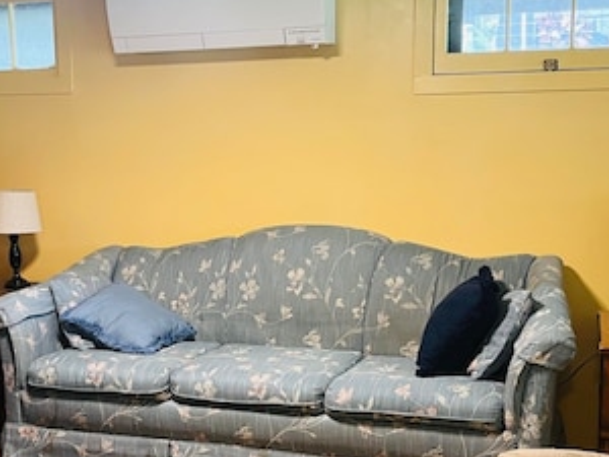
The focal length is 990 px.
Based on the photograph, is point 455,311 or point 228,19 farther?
point 228,19

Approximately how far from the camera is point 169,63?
465cm

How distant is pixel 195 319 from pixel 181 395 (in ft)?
2.29

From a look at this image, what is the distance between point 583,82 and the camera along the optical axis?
4.14 metres

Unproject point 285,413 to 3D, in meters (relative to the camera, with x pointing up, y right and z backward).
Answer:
(-0.69, -0.07, -3.62)

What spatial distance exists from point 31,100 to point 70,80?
0.80ft

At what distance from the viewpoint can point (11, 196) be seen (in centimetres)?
453

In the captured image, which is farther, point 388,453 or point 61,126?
point 61,126

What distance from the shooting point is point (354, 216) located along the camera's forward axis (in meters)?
4.47

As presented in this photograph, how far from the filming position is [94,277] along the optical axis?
439cm

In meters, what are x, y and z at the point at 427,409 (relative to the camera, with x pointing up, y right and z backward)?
(-0.63, 0.43, -3.43)

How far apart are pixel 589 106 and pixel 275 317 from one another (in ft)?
5.15

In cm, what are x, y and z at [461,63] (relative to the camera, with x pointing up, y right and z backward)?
(69, 66, -428)

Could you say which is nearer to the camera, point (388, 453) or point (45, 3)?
point (388, 453)

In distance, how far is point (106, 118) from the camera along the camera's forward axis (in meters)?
4.77

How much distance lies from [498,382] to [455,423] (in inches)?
9.2

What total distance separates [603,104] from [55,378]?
2.48 metres

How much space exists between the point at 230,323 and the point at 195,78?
1.17 meters

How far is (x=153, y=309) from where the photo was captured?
13.8 ft

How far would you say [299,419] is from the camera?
3.61 m

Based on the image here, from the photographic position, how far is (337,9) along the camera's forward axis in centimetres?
441
